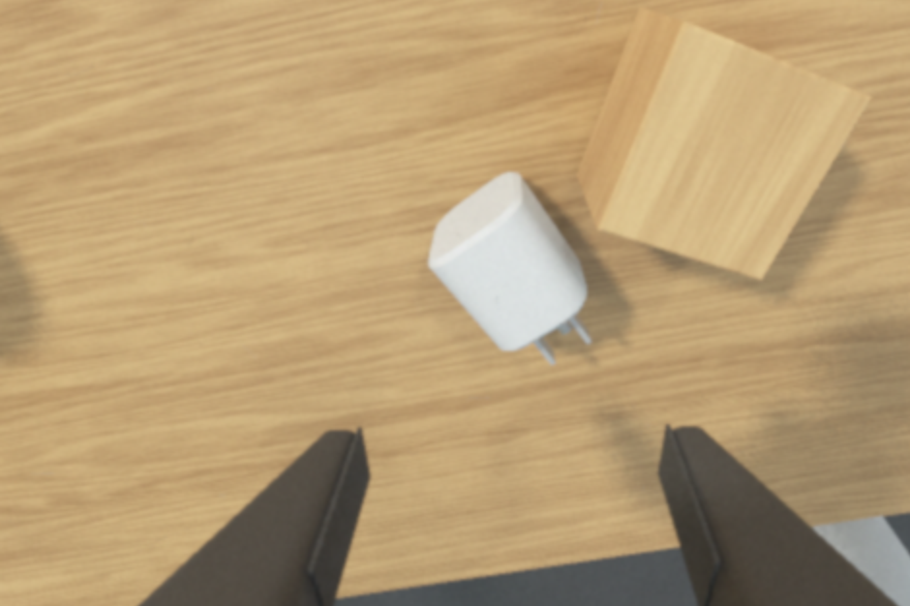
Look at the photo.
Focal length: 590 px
Which way is the block at column 711, row 146, left or right of the gripper jaws? Answer in JSON.
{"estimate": "right"}
Which way is the point at column 390, row 210, left or right of the gripper jaws? Answer in JSON.
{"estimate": "left"}
Which way is the point at column 212, row 163, left or right of the gripper jaws? Answer in JSON.
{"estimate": "left"}
Is the gripper going to be short of the point at column 212, row 163 even after moving 2.3 inches in the direction it points? Answer in JSON.
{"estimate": true}
Distance from the jaw tips to the point at column 390, row 210 along the approach axis (inches)? Answer in JSON.
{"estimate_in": 3.8}
Measured only along the gripper's pointing direction, how far away from the fingertips is the charger at column 510, row 266 (inches)? Answer in JSON.
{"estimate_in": 2.3}
